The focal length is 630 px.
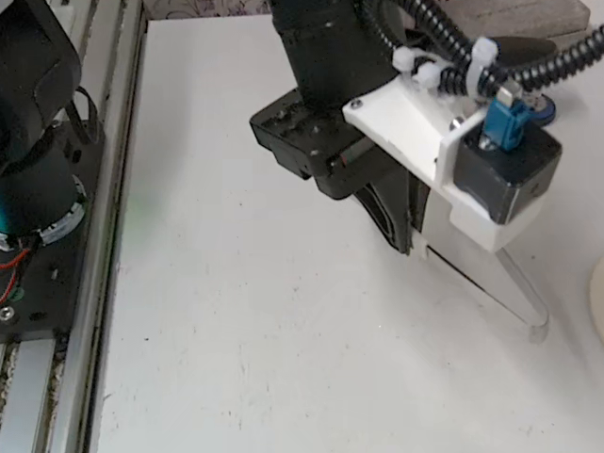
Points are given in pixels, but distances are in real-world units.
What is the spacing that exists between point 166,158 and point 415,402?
0.276 m

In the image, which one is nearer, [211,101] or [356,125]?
[356,125]

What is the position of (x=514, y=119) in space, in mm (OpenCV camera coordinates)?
(86, -40, 253)

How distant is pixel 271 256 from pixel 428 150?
19.9 cm

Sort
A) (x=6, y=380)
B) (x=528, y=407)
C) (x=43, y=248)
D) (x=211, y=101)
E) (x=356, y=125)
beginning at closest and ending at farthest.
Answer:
(x=356, y=125) → (x=528, y=407) → (x=6, y=380) → (x=43, y=248) → (x=211, y=101)

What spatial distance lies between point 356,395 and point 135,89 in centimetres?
35.6

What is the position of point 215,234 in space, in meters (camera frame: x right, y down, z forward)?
(-0.061, 0.007, 0.467)

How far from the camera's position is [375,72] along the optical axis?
0.290 metres

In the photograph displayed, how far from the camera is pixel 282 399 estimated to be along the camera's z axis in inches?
14.78

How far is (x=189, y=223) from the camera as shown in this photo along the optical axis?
47.6 cm

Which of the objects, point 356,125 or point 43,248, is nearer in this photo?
point 356,125

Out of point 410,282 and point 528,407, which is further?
point 410,282

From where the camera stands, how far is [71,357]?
0.399m

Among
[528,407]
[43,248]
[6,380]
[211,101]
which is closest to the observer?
[528,407]

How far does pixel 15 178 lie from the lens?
0.416 m

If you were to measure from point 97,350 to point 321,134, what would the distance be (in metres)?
0.213

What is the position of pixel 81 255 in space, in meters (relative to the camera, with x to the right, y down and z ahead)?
(-0.148, 0.020, 0.445)

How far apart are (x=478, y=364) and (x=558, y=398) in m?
0.051

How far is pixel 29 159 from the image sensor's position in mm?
419

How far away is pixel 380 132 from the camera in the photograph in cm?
28.1

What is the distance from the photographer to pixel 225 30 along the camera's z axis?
0.649 metres

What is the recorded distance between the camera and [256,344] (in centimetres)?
40.2

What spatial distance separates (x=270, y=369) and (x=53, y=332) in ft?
0.456
